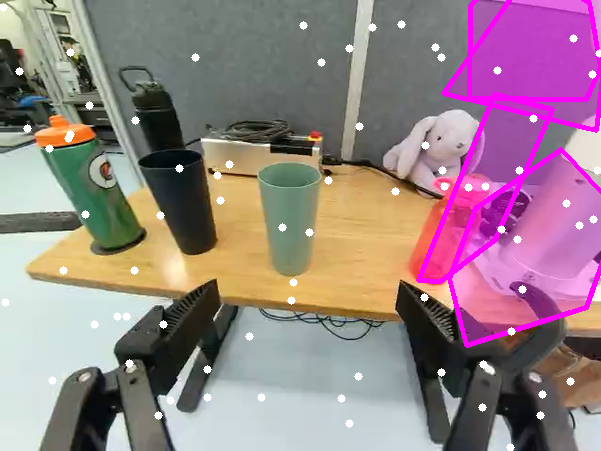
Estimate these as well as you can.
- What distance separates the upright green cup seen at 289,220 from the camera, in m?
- 0.302 m
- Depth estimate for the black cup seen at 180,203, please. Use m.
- 0.340 m
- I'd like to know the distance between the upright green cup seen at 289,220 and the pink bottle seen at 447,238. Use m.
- 0.226 m
